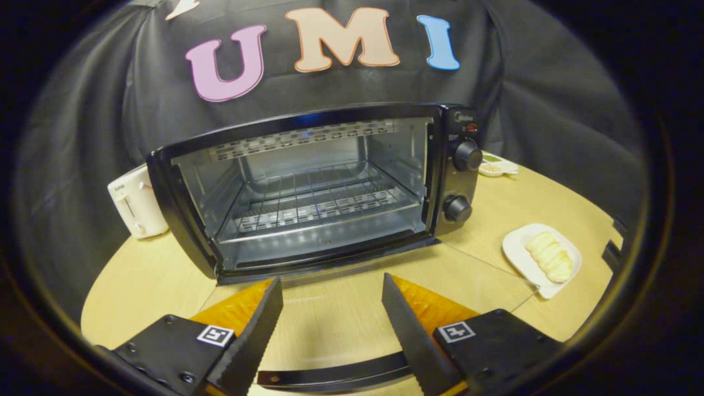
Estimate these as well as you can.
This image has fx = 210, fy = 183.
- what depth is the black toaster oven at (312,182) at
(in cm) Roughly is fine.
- The depth is 38cm.
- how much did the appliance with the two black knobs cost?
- can't tell from a photo
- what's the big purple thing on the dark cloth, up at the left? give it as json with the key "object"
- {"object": "letter u"}
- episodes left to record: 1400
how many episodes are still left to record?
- there are 1400 episodes left to record.
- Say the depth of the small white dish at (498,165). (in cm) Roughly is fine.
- About 51cm.
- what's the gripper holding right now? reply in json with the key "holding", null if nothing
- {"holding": null}
